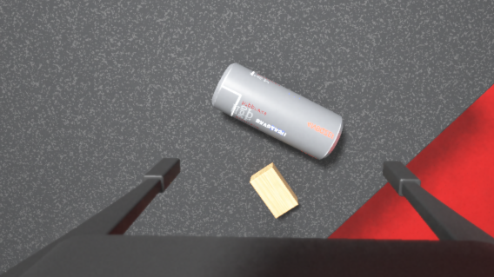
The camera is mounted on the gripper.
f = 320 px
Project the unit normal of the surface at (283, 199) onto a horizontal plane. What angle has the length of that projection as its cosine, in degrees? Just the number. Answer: 90
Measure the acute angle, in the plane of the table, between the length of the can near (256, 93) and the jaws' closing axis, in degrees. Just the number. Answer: 26
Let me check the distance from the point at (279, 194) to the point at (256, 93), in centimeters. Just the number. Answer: 12.5
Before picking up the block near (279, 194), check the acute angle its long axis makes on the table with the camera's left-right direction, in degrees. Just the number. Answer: 55
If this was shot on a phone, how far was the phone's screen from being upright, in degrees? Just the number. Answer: 75
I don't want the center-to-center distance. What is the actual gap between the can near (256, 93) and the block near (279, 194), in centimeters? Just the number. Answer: 3.4
